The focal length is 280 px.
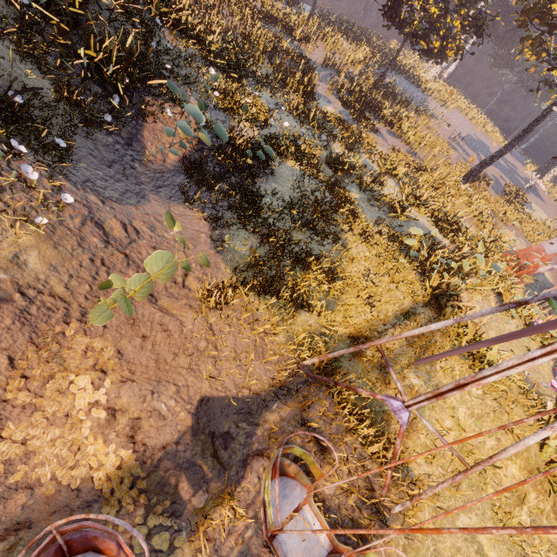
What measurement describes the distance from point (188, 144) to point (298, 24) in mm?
23522

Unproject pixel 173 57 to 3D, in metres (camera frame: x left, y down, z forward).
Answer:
(4.14, -8.71, 11.00)

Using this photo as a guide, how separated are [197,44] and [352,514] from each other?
1666cm

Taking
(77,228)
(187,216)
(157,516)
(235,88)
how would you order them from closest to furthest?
1. (157,516)
2. (77,228)
3. (187,216)
4. (235,88)

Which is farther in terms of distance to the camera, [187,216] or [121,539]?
[187,216]

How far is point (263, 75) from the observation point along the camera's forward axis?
53.5ft

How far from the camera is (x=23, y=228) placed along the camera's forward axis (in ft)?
15.3

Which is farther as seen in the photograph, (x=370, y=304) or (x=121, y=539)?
(x=370, y=304)

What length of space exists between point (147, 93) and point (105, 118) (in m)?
2.40

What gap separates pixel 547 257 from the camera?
49.6ft

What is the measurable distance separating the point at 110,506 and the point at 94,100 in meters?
9.12

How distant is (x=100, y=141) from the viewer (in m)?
7.30

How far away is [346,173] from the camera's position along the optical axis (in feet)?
44.8

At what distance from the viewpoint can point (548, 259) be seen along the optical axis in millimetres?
15156

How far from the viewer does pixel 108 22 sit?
8102 mm

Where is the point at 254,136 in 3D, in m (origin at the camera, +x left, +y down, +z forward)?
(1.01, -5.99, 11.72)

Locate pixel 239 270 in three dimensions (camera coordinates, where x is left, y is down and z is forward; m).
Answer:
(1.10, -0.23, 7.91)

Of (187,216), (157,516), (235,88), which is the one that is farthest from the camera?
(235,88)

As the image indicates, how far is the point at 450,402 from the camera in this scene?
6.93m

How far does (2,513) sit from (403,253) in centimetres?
1192

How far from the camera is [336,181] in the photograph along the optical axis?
12633 millimetres

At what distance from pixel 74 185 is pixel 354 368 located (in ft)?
25.0
